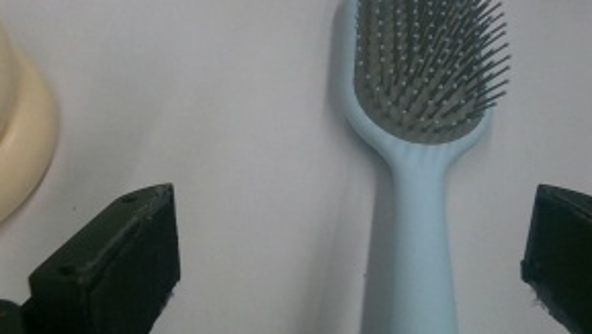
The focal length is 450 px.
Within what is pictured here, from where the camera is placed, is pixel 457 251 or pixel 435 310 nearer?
pixel 435 310

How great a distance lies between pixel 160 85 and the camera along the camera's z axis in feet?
0.727

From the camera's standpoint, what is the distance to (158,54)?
230 millimetres

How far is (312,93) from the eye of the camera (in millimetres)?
223

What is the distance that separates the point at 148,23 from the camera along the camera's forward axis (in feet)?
0.780

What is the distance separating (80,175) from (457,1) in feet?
0.626

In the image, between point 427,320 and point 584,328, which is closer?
point 584,328

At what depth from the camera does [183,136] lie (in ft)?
0.690

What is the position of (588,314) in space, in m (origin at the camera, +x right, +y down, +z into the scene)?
(0.052, 0.026, 0.076)

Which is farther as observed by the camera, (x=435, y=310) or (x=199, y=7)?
(x=199, y=7)

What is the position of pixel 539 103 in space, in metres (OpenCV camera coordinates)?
(0.127, -0.033, 0.226)

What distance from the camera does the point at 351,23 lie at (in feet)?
0.789

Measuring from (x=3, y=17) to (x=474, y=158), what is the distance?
24.9cm

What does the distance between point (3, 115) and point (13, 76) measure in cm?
1.7

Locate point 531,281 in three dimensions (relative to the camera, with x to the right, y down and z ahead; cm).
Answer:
(5.0, 2.4, 9.1)

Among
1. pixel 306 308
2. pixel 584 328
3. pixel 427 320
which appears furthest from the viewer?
pixel 306 308

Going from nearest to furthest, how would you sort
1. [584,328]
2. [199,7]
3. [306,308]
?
[584,328] → [306,308] → [199,7]

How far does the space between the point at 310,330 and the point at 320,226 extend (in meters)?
0.044

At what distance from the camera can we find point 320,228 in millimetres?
194

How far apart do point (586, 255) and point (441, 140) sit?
0.398 feet

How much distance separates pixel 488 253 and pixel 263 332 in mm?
104

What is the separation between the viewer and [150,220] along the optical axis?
8.5 centimetres

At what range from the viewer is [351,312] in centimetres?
18.0
